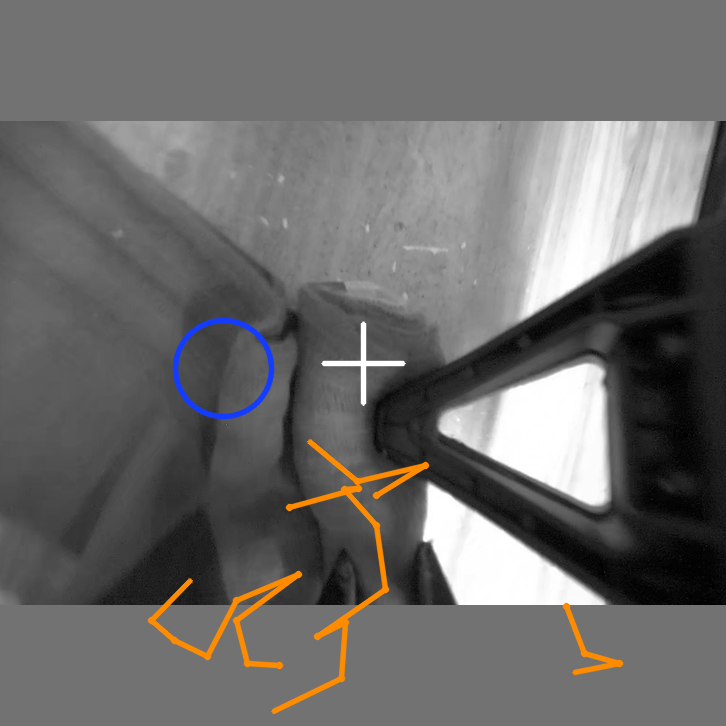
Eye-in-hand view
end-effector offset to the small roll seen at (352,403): left by 0.008 m / up by 0.040 m / forward by 0.021 m
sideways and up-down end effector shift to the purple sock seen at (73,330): left by 0.078 m / up by 0.063 m
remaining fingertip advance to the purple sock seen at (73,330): 0.017 m
